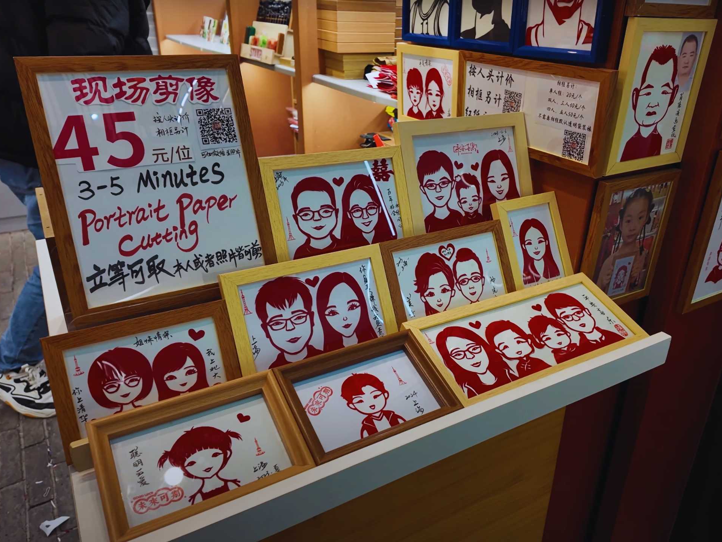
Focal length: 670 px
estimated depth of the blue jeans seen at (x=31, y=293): 217 cm
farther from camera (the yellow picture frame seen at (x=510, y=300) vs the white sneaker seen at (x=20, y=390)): The white sneaker
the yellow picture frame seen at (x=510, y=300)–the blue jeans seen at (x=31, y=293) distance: 171 cm
